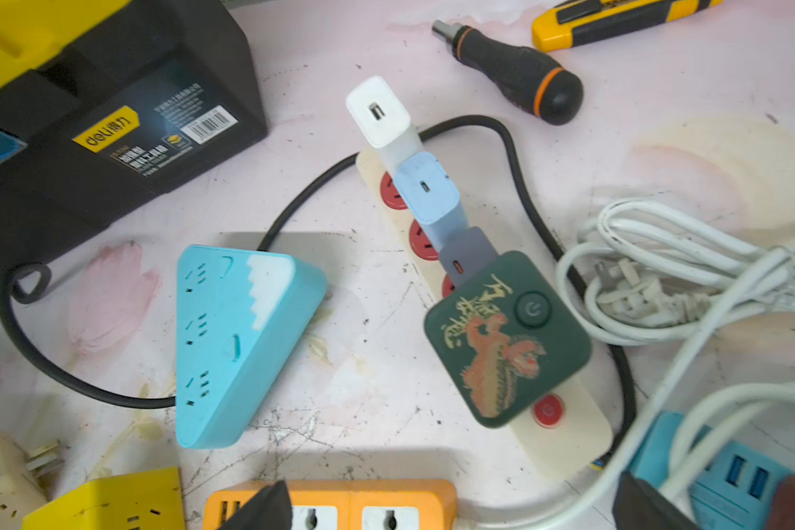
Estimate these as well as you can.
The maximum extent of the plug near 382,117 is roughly 5 centimetres.
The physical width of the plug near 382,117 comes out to 3 centimetres.
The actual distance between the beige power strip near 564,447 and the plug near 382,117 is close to 20 centimetres.
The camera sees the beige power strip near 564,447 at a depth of 19 centimetres.
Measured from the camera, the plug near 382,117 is 20 centimetres away.
